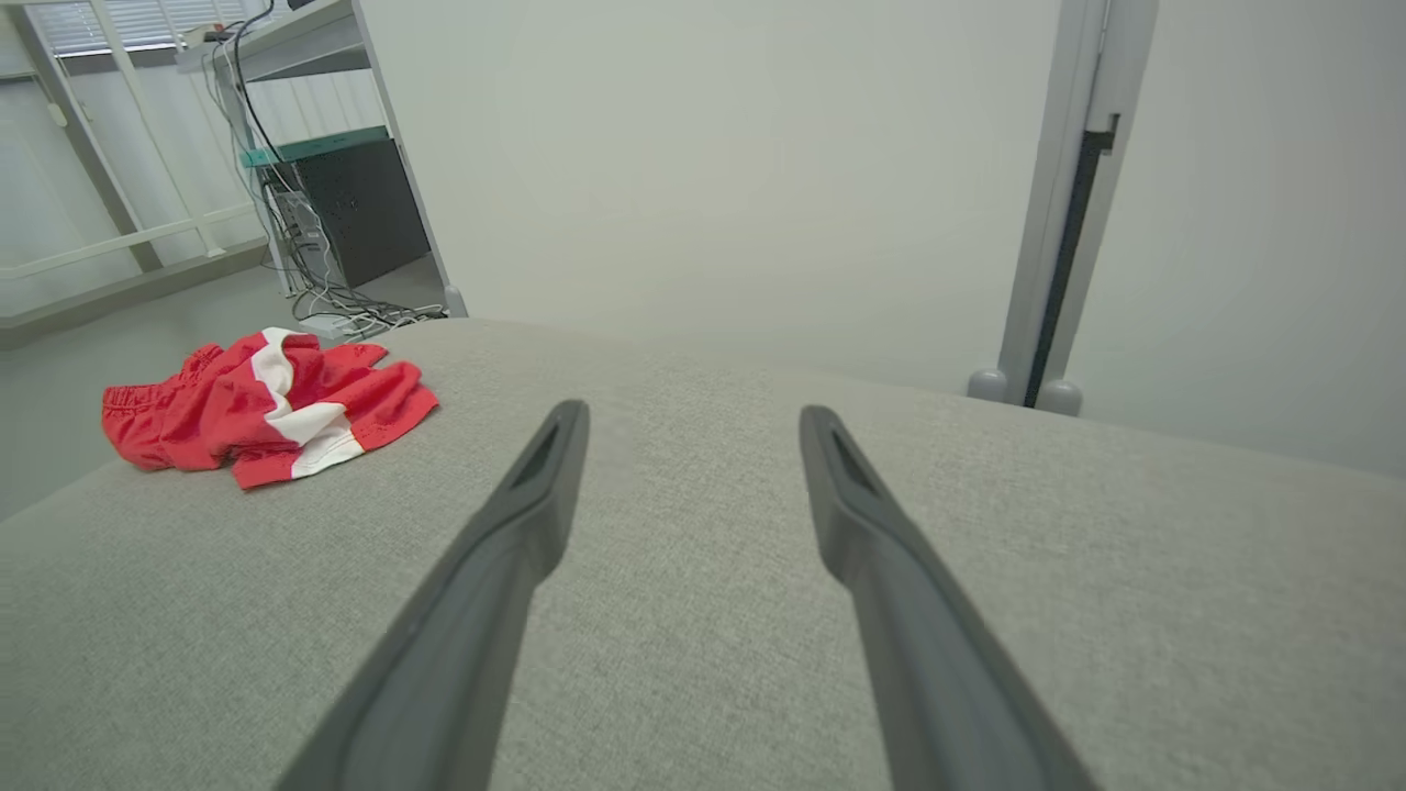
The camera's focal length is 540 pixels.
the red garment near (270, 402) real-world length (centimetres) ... 22.0
